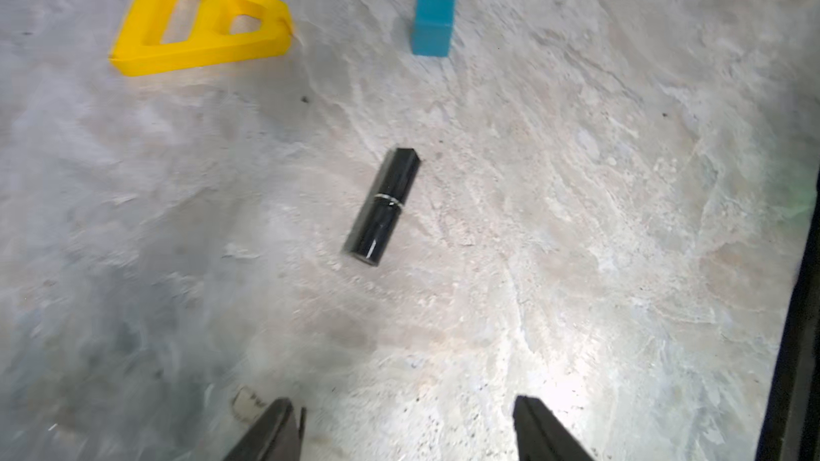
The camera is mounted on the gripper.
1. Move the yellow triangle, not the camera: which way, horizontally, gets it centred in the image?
right
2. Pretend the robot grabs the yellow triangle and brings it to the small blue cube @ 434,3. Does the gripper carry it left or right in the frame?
right
